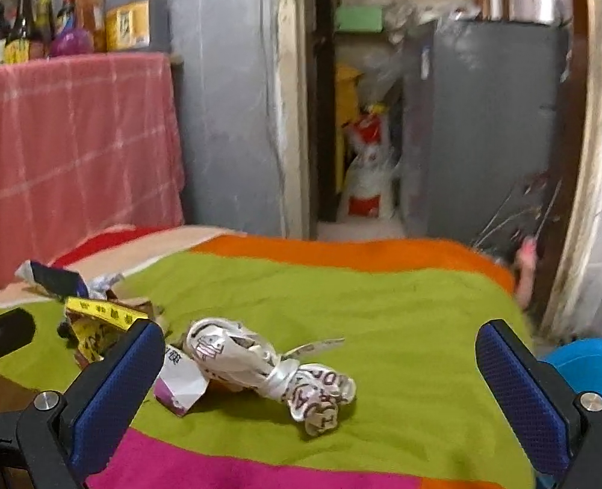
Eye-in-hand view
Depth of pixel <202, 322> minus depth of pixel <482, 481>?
about 2.2 in
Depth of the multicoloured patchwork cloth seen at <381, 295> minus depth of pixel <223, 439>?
about 4.6 in
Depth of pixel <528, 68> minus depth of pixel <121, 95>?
about 14.5 in
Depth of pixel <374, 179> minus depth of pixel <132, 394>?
about 61.2 in
